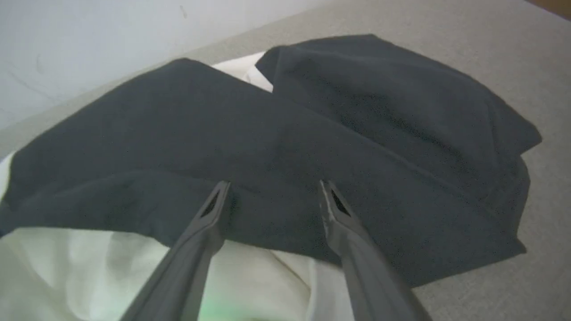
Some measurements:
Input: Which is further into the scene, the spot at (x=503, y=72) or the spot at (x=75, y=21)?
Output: The spot at (x=75, y=21)
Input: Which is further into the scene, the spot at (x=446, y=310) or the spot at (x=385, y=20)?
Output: The spot at (x=385, y=20)
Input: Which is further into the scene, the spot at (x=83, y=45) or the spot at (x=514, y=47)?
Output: The spot at (x=83, y=45)
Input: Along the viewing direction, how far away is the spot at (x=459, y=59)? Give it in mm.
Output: 244 mm
